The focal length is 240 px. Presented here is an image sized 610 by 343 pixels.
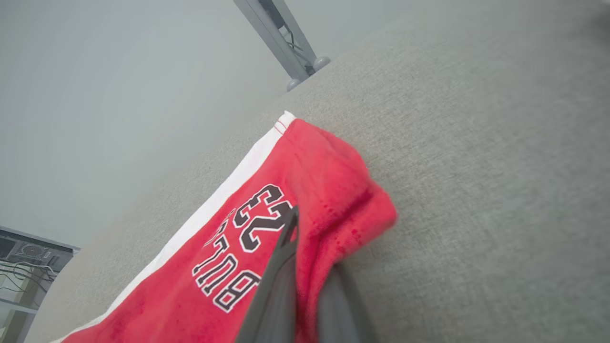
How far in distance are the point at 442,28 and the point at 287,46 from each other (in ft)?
1.305

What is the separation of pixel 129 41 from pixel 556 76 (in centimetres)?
59.6

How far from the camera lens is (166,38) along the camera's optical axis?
43.5cm

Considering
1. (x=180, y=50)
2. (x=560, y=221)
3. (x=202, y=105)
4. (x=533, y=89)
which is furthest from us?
(x=202, y=105)

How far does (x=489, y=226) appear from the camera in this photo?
3.62 inches

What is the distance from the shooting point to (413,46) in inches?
6.86

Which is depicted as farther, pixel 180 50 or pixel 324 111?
pixel 180 50

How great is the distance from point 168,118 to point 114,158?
205 mm

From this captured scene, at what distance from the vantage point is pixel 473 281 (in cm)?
8.6

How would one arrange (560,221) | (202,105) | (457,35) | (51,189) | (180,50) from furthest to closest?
(51,189) > (202,105) > (180,50) > (457,35) > (560,221)

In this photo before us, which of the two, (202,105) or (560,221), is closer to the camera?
(560,221)

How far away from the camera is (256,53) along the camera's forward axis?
0.485 m

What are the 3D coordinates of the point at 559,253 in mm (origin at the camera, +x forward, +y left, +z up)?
(77, -87, -22)

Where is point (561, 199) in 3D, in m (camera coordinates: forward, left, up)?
(0.083, -0.095, -0.003)

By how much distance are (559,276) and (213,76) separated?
1.905 feet

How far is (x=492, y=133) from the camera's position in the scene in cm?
10.9

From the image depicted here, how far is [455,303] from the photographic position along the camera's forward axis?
8.6 centimetres

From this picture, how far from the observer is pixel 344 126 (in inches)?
6.65

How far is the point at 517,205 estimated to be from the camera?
9.0 centimetres

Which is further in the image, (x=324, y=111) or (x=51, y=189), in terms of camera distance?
(x=51, y=189)

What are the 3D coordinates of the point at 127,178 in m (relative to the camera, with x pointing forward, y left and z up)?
(0.668, 0.512, 0.033)

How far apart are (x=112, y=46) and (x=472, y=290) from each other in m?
0.625

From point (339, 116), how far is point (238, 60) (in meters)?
0.411
